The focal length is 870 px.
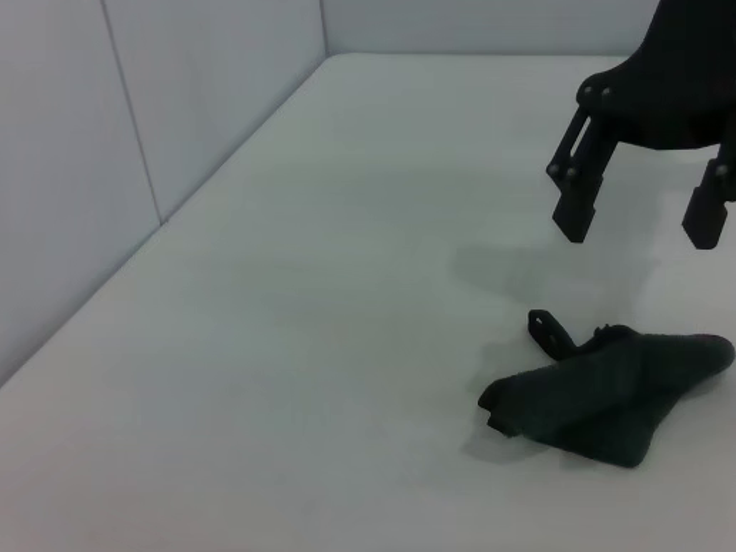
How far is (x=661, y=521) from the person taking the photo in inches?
16.31

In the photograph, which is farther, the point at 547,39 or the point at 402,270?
the point at 547,39

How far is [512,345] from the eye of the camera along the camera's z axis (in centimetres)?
53.4

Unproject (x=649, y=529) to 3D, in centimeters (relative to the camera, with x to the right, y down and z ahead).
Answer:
(13.3, 12.0, 41.1)

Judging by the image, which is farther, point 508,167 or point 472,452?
point 508,167

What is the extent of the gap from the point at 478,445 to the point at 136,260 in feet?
1.045

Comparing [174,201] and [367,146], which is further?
[367,146]

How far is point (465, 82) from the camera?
901 mm

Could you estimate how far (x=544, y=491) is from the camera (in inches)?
17.10

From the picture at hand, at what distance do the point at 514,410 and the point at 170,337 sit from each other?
0.807 feet

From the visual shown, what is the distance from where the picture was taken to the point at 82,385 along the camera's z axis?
1.751 feet

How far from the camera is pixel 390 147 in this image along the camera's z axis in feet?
2.571

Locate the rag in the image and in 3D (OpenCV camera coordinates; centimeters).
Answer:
[608,394], at (12.4, 6.2, 45.2)

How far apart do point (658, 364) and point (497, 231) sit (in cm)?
21.1

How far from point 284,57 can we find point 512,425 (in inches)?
22.00

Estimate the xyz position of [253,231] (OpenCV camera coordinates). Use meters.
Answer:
(-0.089, -0.034, 0.677)

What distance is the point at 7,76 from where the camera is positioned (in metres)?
0.517

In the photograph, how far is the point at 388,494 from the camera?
1.444 feet
